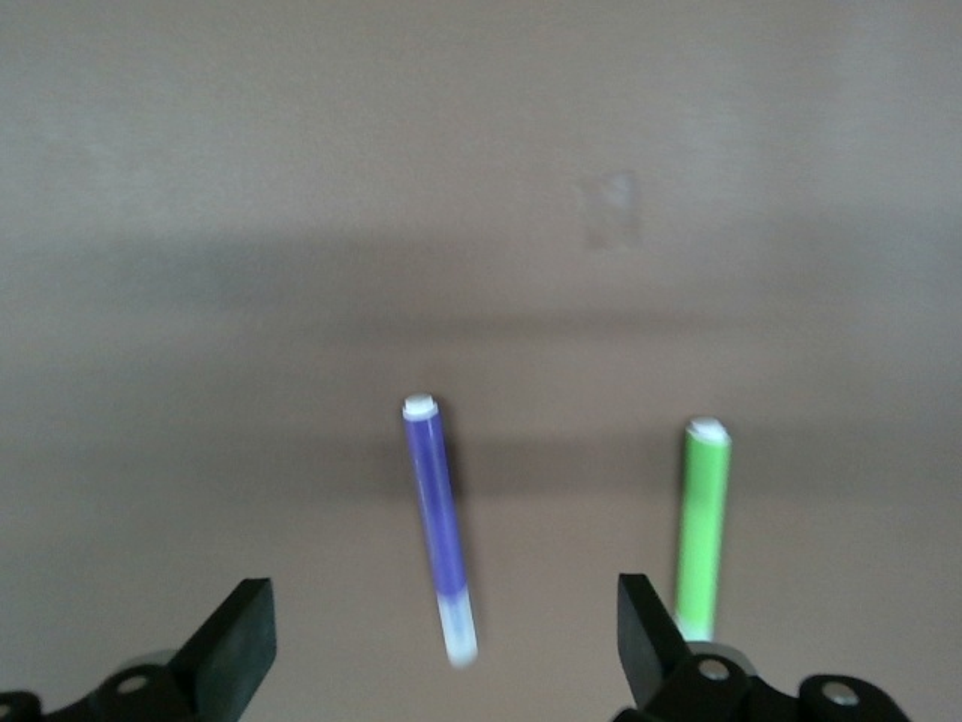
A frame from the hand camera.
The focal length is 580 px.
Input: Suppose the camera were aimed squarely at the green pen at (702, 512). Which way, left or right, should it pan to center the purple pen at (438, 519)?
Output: Left.
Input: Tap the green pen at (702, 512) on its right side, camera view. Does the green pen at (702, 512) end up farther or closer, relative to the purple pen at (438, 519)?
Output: Closer.
